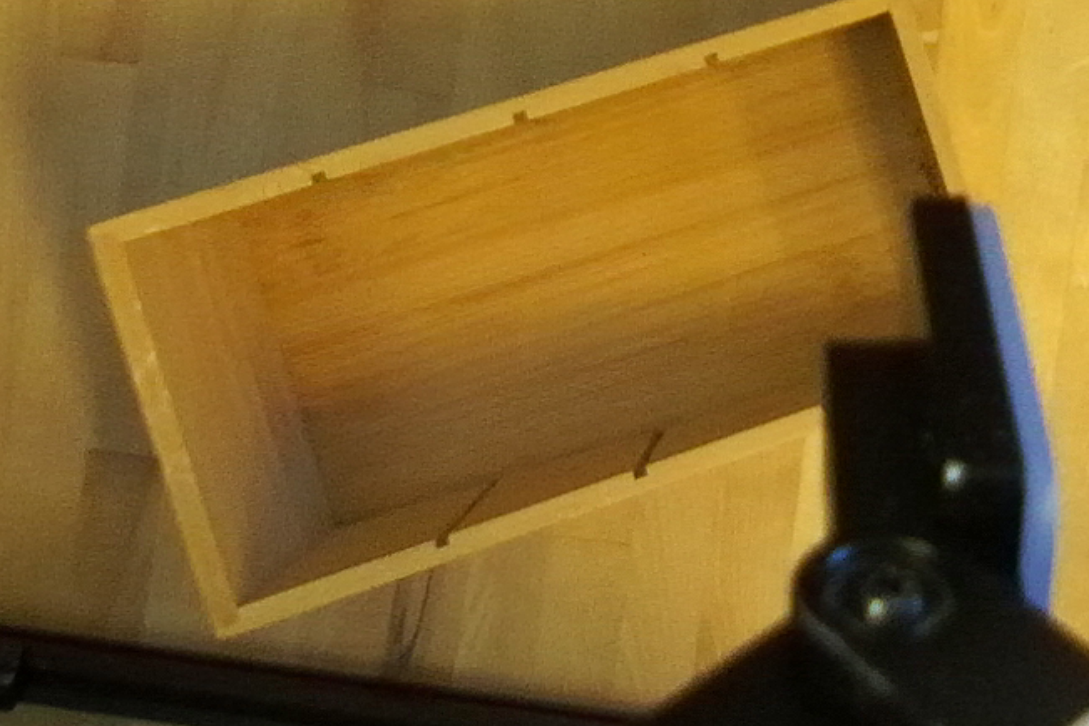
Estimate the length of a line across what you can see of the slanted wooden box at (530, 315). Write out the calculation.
Actual size ~ 26.5 cm
Opposite edges: (151, 434), (948, 185)
Size in pixels = sqrt((948 - 151)**2 + (434 - 185)**2) = 835 px
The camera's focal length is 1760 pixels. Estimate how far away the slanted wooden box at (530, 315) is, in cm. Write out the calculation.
Depth = focal length * actual size / size in pixels = 1760 * 26.5 / 835 = 55.9 cm
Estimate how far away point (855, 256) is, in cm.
60.9
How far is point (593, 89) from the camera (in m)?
0.54
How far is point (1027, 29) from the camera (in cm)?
61.5
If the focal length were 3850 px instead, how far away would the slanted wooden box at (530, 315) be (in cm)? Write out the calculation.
Depth = focal length * actual size / size in pixels = 3850 * 26.5 / 835 = 122.2 cm
